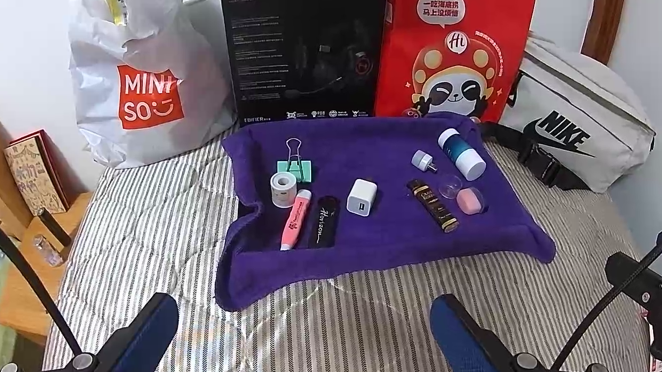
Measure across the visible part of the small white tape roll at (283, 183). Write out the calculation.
Real size ≈ 4.0 cm
Edge pixels: (283, 171), (283, 208)
Size in pixels = 208 - 171 = 37 px
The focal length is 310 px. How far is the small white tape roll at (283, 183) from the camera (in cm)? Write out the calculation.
Depth = focal length × real size / size in pixels = 310 × 4.0 / 37 = 33.5 cm
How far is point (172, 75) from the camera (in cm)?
29.4
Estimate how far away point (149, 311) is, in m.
0.09
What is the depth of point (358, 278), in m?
0.29
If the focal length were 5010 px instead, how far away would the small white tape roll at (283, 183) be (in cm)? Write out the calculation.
Depth = focal length × real size / size in pixels = 5010 × 4.0 / 37 = 541.6 cm
